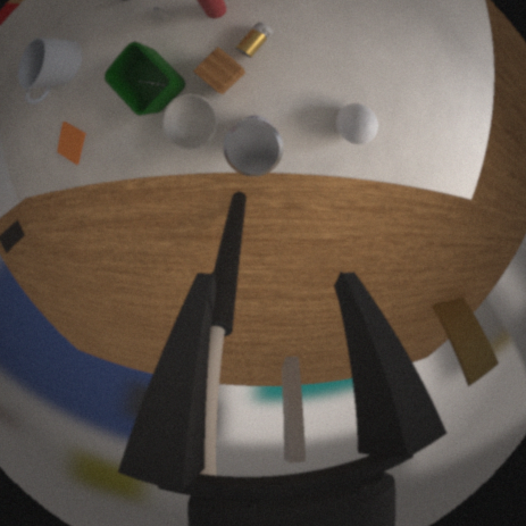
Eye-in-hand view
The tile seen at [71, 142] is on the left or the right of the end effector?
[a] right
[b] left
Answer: b
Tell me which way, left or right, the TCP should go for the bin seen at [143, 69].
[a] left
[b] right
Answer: a
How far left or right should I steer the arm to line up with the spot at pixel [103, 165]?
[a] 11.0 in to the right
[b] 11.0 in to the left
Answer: b
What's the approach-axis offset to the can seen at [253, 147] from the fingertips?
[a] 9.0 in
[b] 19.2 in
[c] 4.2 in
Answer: c
